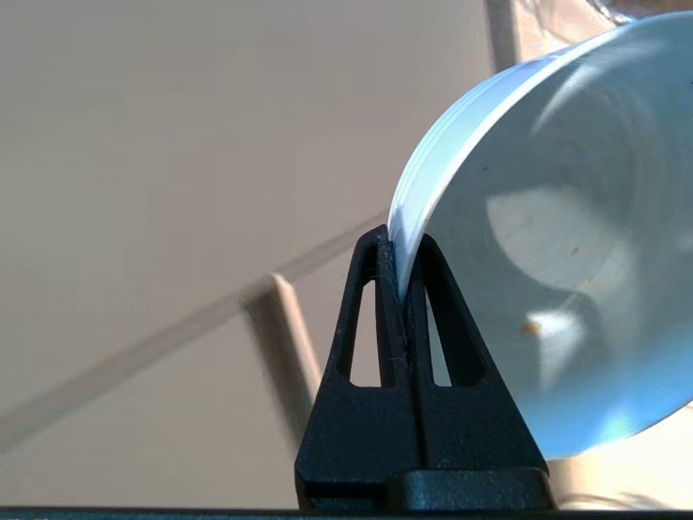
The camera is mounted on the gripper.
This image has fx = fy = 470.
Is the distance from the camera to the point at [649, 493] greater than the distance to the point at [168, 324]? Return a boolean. true
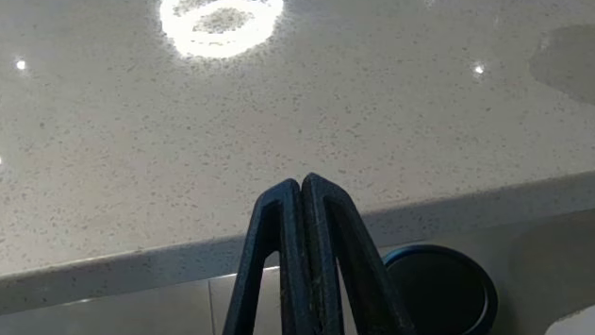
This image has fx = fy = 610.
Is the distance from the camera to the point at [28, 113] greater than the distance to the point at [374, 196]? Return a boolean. true
